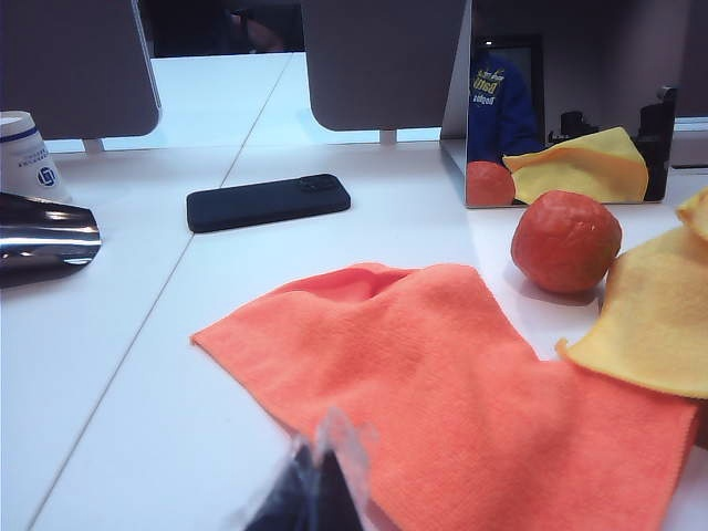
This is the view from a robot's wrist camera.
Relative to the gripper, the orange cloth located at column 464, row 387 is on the right.
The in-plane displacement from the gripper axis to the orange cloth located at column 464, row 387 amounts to 56 mm right and 88 mm down.
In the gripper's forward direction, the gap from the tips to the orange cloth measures 119 mm.
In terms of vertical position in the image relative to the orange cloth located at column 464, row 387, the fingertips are further down.
